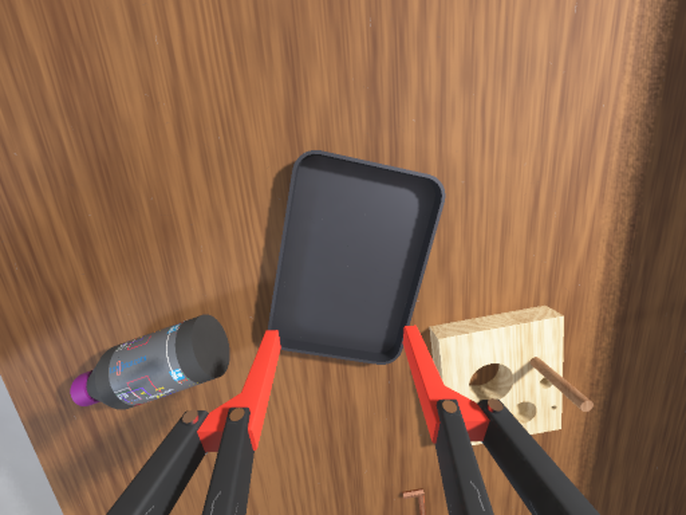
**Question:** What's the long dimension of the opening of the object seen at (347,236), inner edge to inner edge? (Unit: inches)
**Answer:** 7.1 in

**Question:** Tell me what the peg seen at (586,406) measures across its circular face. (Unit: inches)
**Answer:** 0.4 in

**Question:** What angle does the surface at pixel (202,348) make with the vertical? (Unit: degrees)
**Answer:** 0°

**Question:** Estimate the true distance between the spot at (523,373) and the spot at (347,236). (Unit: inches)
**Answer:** 8.9 in

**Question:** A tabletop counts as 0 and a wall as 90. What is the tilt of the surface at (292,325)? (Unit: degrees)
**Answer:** 0°

